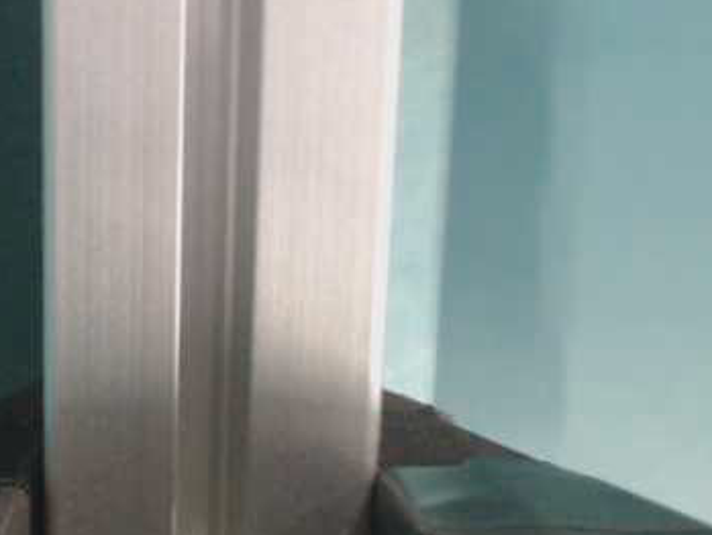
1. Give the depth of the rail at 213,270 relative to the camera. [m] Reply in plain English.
0.113 metres, roughly.
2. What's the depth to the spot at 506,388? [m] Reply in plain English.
Roughly 0.158 metres.
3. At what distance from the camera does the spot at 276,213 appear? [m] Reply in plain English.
I'd estimate 0.107 metres.
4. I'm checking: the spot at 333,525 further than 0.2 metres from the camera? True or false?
false
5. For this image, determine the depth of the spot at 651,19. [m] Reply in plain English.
Looks like 0.153 metres.
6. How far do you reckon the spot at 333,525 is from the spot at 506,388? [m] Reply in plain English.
Straight line: 0.051 metres.
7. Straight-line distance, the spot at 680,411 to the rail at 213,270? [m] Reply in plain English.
About 0.073 metres, straight-line.
